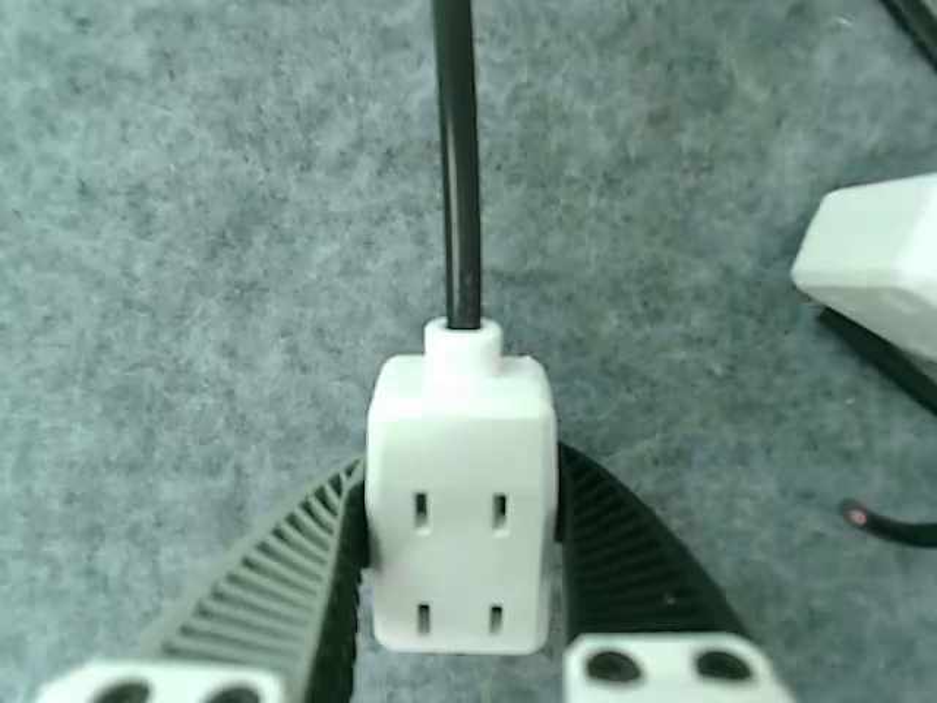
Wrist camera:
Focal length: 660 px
Operator: In top-left-origin pixel coordinates, would checking whether the y of the white plug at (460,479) exceeds the y of the white outlet block at (867,259) return true?
Robot: yes
Operator: If you cropped inward from the right edge of this photo, which would be cut off first, the white outlet block at (867,259) or the white plug?
Robot: the white outlet block
Operator: On which side should I place a label so it sits over the white outlet block at (867,259), right or left?
Robot: right
